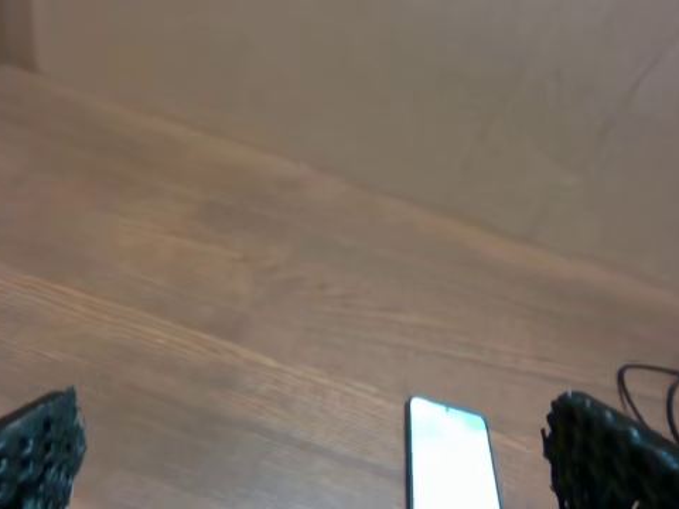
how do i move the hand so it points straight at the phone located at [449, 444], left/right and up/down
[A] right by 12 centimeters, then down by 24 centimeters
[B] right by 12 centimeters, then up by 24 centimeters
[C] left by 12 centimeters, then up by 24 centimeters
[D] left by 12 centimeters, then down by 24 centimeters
[A]
